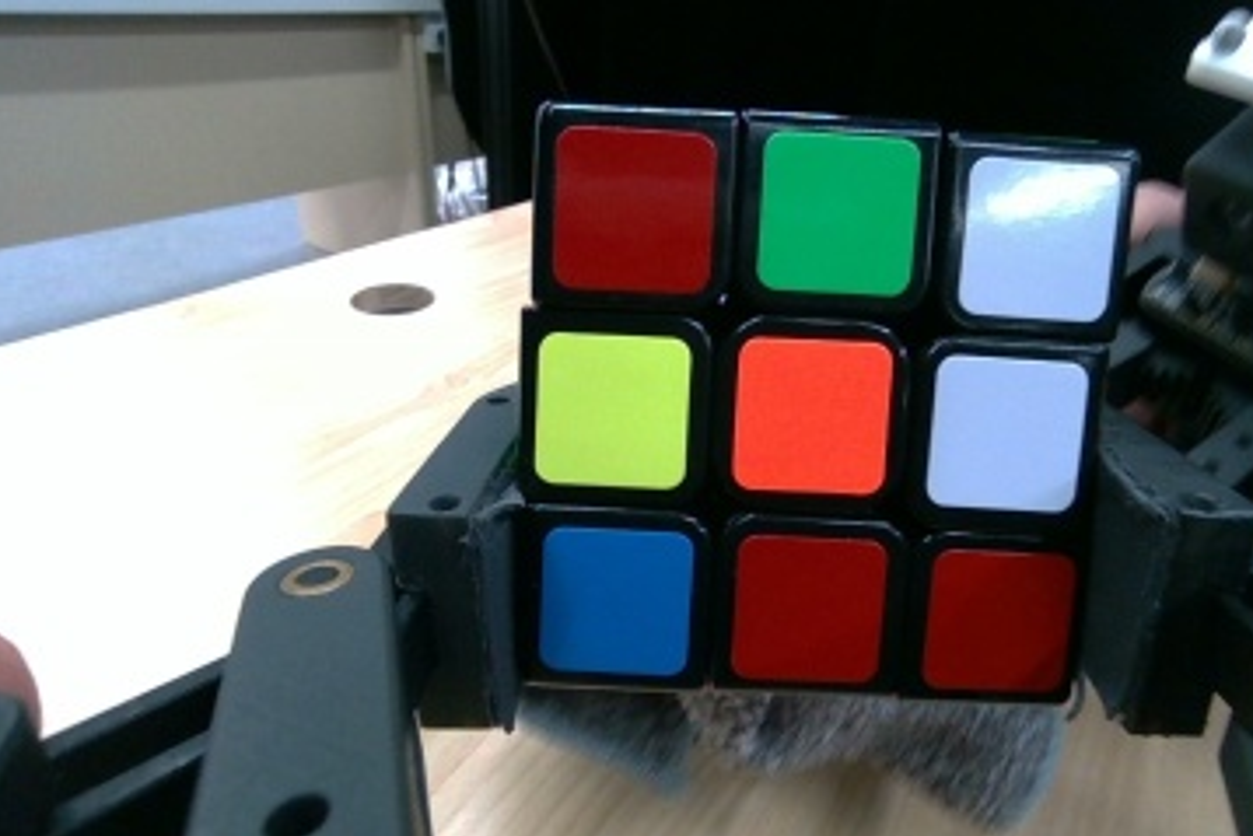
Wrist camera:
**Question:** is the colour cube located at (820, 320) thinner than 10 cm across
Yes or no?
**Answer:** Yes

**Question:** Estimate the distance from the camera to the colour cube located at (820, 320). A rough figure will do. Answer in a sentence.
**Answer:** Seen from the camera, the colour cube located at (820, 320) lies at a depth of 8 cm.

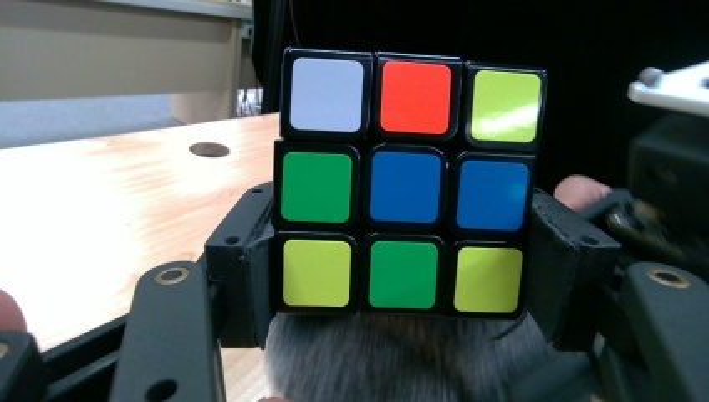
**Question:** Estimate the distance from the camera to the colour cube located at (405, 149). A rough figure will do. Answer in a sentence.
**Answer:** Seen from the camera, the colour cube located at (405, 149) lies at a depth of 8 cm.

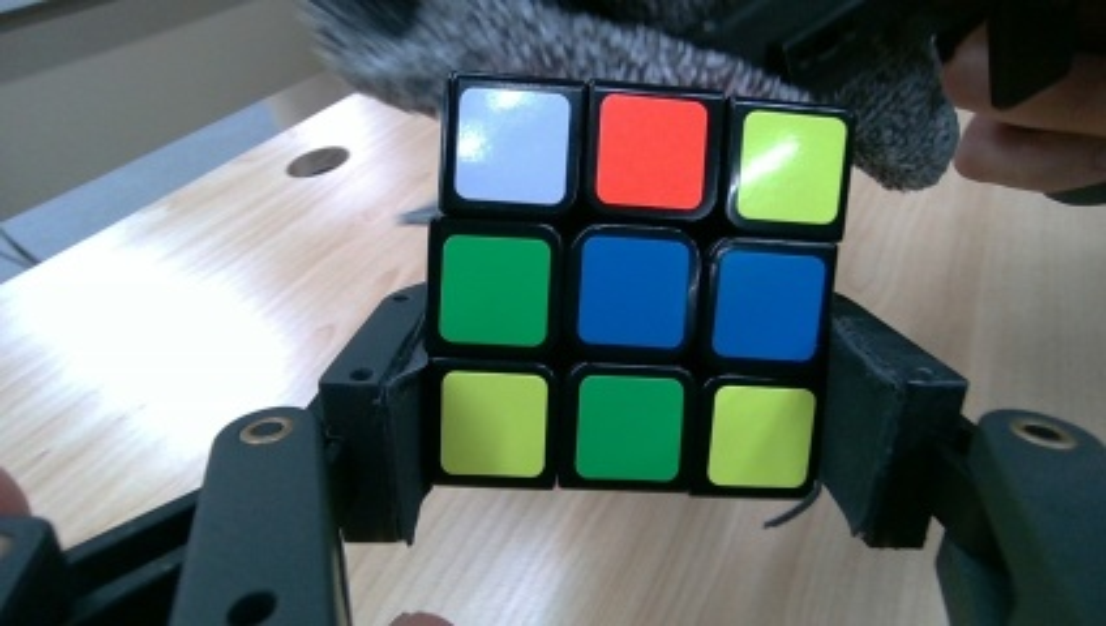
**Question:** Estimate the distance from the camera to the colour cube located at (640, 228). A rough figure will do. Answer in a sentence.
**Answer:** Seen from the camera, the colour cube located at (640, 228) lies at a depth of 8 cm.

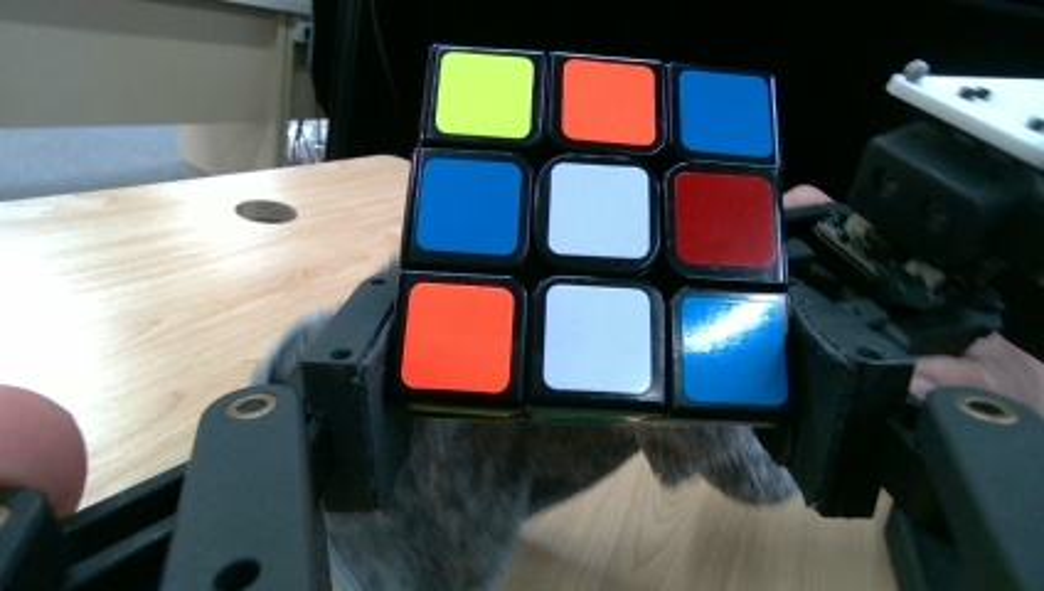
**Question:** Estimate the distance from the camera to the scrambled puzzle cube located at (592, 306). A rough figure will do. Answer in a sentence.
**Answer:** Seen from the camera, the scrambled puzzle cube located at (592, 306) lies at a depth of 8 cm.

